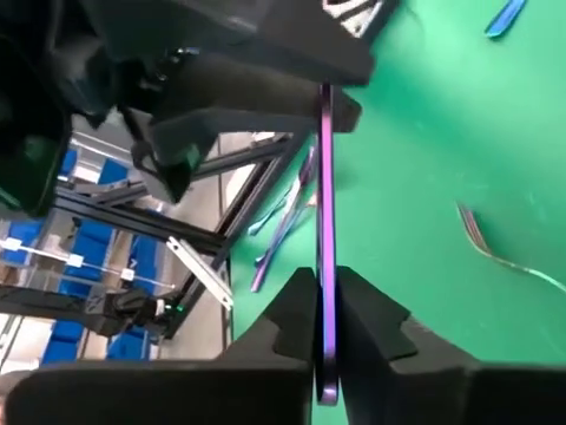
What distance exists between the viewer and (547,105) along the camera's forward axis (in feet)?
0.815

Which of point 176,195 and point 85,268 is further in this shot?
point 85,268

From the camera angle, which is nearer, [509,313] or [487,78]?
[509,313]

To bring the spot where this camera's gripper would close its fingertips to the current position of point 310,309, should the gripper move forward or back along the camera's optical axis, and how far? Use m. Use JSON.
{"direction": "back", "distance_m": 0.032}

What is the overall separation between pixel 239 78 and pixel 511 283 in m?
0.203

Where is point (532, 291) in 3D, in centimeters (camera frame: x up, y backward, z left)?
(-4.6, -22.0, -14.6)

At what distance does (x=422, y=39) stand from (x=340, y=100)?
31.4 cm

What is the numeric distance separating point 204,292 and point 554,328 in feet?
2.029

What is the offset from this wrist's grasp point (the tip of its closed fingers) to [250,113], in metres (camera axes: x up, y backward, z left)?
(0.055, -0.029, 0.023)

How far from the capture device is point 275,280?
48.8 cm

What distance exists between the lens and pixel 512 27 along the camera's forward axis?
293 mm

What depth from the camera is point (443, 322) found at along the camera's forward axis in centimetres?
26.3

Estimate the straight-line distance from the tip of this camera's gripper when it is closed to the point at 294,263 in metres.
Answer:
0.357

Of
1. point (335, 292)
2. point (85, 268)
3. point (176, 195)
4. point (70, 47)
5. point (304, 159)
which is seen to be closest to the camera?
point (335, 292)

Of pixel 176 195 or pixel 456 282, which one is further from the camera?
pixel 456 282

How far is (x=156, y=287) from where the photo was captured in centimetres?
362.4

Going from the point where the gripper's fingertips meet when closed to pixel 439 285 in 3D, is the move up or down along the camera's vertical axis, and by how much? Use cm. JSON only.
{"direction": "down", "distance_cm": 3.3}

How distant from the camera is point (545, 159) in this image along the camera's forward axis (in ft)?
0.782

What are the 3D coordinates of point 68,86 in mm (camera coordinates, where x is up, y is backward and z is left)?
(42, -127, 72)

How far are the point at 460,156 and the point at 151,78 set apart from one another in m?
0.242

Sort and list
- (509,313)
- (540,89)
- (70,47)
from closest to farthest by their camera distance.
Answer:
(70,47)
(509,313)
(540,89)

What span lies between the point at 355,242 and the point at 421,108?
14.1 centimetres

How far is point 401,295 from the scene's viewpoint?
11.90 inches

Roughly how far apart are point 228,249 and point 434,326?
1.430 feet

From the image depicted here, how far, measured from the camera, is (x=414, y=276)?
11.73 inches

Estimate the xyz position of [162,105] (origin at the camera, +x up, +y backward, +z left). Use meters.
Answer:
(0.041, -0.146, 0.046)

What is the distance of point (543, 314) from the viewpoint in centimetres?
21.1
